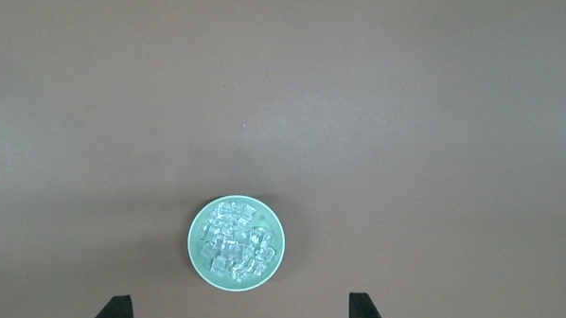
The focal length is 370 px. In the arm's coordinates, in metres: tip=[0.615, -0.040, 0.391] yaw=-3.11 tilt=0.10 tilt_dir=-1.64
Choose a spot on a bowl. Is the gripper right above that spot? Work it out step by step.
Bowl: at (266, 218)
Where the gripper would land: (252, 205)
Gap right in the picture ≈ 0.019 m
Gap up in the picture ≈ -0.022 m
Picture right, in the arm's axes = (cos(yaw), sin(yaw)) = (cos(-3.11), sin(-3.11)) = (-1.000, -0.032)
Picture up, in the arm's axes = (-sin(yaw), cos(yaw)) = (0.032, -1.000)
Move = gap right × picture right + gap up × picture up = 0.019 × (-1.000, -0.032) + (-0.022) × (0.032, -1.000) = (-0.020, 0.021) m
New position = tip + move = (0.615, -0.040) + (-0.020, 0.021) = (0.595, -0.019) m
Length of the move = √((-0.020)² + 0.021²) = 0.029 m
Lined up (within 0.02 m)? 0.029 ≥ 0.02, so no
